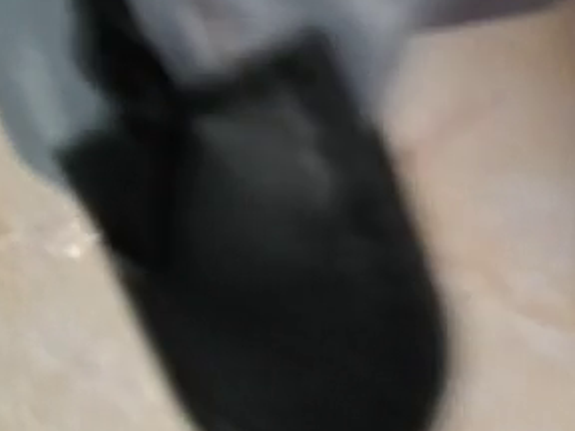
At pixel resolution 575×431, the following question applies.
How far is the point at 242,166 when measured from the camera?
7.1 centimetres

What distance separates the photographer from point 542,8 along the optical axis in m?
0.16

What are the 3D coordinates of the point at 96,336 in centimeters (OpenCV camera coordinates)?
(-3.6, 2.3, 19.4)

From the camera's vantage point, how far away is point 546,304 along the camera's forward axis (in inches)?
6.80

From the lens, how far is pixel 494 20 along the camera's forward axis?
162 mm

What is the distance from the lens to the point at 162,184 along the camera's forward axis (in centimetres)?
7.5

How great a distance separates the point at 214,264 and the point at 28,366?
0.438ft

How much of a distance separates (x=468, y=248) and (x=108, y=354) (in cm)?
7.1

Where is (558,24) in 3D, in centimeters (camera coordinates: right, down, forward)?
(4.4, -3.1, 16.0)

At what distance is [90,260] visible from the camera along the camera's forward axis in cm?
19.0

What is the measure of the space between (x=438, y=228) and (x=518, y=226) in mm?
14

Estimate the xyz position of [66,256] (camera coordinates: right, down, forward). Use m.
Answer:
(-0.041, 0.008, 0.191)

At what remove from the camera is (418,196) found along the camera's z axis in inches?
6.80

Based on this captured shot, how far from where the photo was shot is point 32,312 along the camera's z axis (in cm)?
19.6

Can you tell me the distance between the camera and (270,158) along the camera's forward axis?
71 millimetres

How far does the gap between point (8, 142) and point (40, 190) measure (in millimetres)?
11
